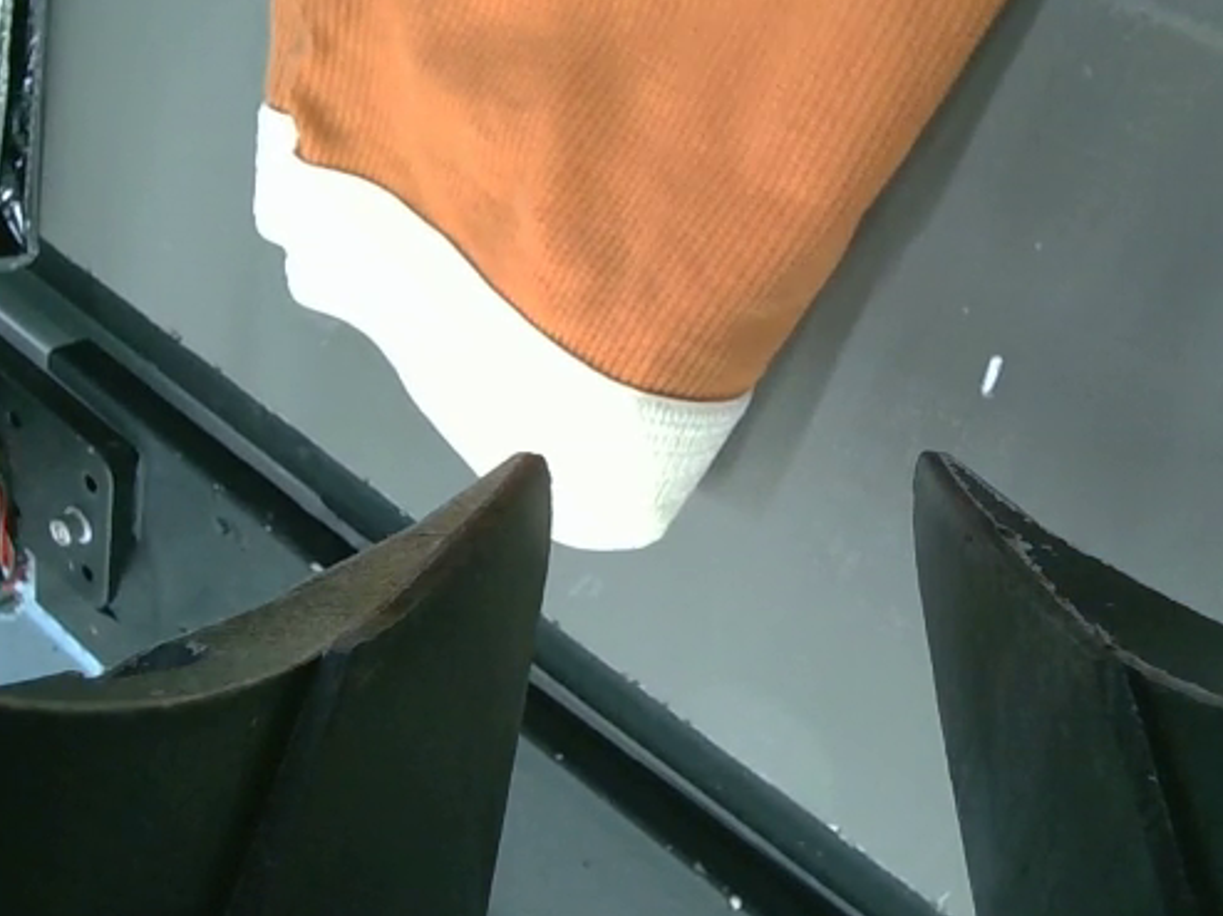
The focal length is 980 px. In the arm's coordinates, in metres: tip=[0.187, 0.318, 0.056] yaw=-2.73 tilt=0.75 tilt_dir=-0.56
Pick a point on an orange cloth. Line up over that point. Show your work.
Orange cloth: pixel (638, 3)
Where the gripper would land: (843, 391)
Gap right in the picture ≈ -0.031 m
Gap up in the picture ≈ 0.070 m
Picture right, in the arm's axes = (cos(yaw), sin(yaw)) = (cos(-2.73), sin(-2.73)) = (-0.916, -0.400)
Picture up, in the arm's axes = (-sin(yaw), cos(yaw)) = (0.400, -0.916)
Move = gap right · picture right + gap up · picture up = -0.031 · (-0.916, -0.400) + 0.070 · (0.400, -0.916) = (0.056, -0.052) m
Target = tip + move = (0.187, 0.318) + (0.056, -0.052) = (0.243, 0.266) m
Distance to move = √(0.056² + (-0.052)²) = 0.076 m
Lined up to begin with (within 0.02 m)? 0.076 ≥ 0.02, so no
